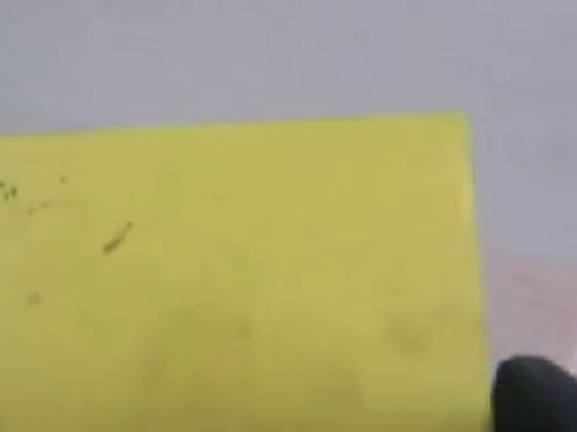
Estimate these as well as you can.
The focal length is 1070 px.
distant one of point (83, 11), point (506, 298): point (83, 11)
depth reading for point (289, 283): 11 cm
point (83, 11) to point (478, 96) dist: 16 cm
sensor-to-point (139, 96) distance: 41 cm
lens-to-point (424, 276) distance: 11 cm
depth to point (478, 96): 38 cm
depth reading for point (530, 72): 38 cm
